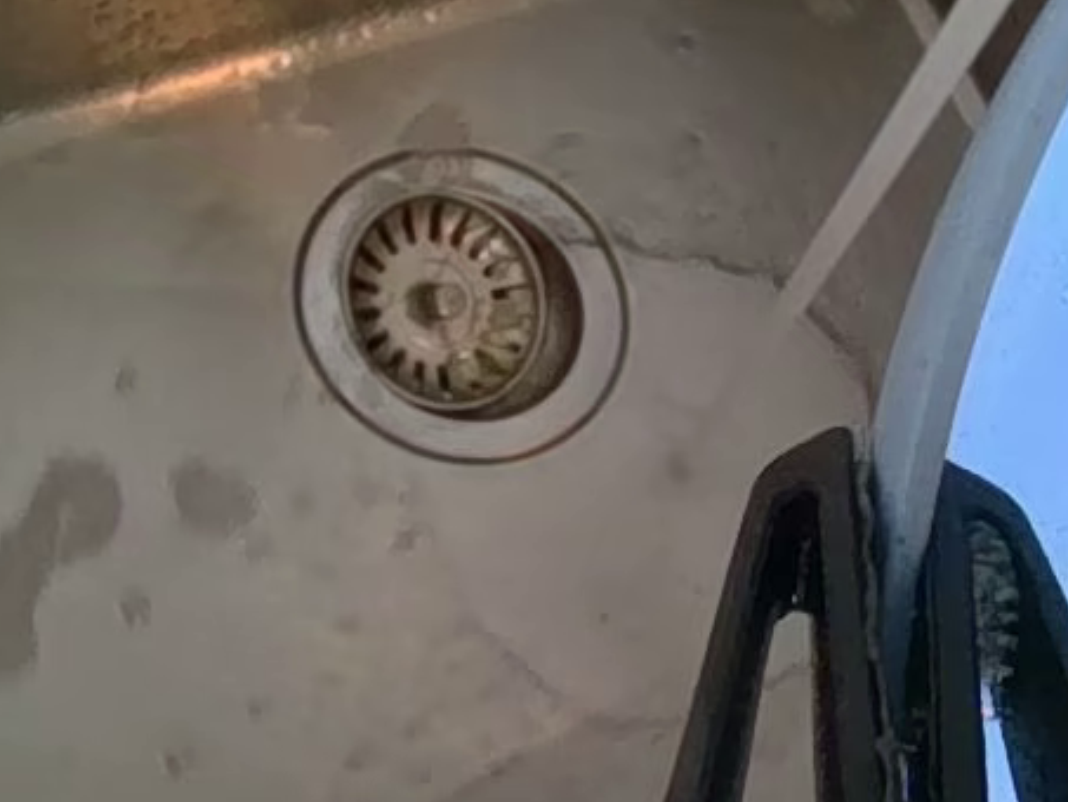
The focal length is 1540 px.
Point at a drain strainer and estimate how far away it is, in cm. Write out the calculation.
Pixel: (460, 281)
Edge pixels: (298, 306), (623, 306)
Apparent span = 623 − 298 = 325 px
Real span ≈ 11.5 cm
Distance = focal length × real span ÷ apparent span = 1540 × 11.5 ÷ 325 = 54.5 cm
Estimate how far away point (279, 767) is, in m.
0.480
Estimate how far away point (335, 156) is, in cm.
53.8
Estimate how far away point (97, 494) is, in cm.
48.2
